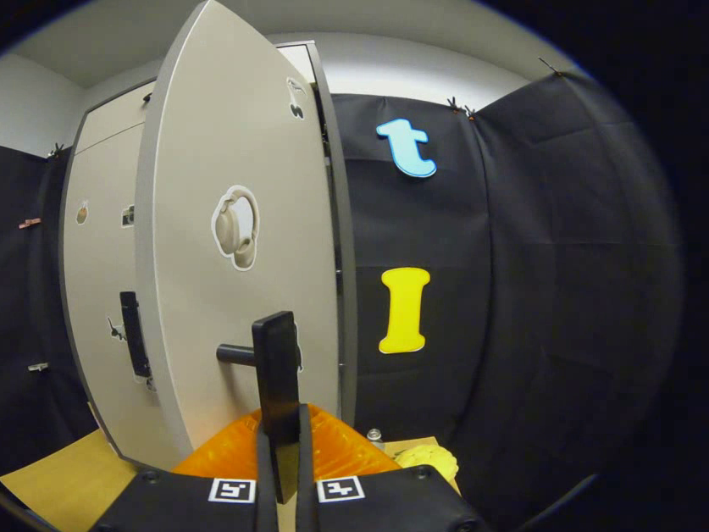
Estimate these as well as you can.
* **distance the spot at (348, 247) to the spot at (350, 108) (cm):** 79.7
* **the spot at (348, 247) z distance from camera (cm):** 25.1
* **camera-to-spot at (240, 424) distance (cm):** 10.0
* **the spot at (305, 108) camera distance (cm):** 23.5
